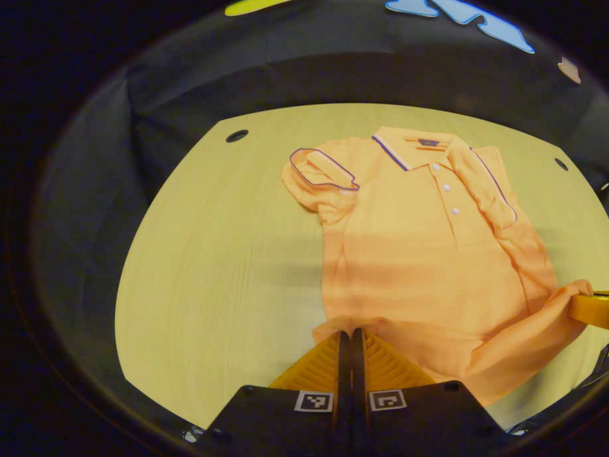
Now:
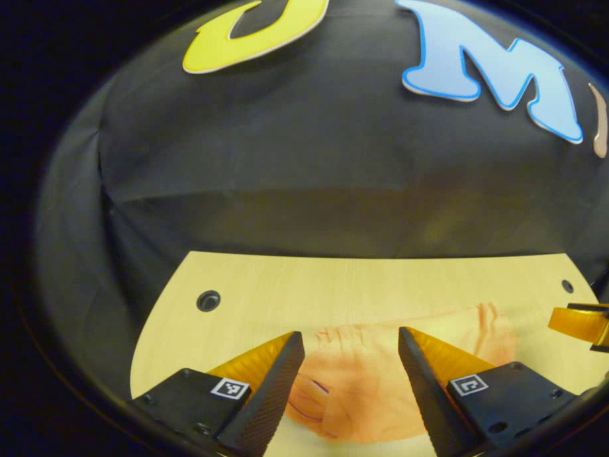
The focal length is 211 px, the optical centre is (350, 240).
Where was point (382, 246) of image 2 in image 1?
[384, 95]
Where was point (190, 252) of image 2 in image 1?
[218, 122]
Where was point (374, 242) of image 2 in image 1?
[377, 91]
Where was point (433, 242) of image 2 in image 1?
[426, 94]
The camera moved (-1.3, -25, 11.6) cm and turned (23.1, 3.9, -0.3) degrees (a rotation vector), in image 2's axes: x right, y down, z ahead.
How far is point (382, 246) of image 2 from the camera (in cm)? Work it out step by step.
In image 1: (384, 95)
Lens distortion: too large to triangulate
Depth by eye ≈ 46.4 cm
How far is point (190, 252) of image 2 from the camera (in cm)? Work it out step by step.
In image 1: (218, 122)
Lens distortion: too large to triangulate
Depth by eye ≈ 49.2 cm
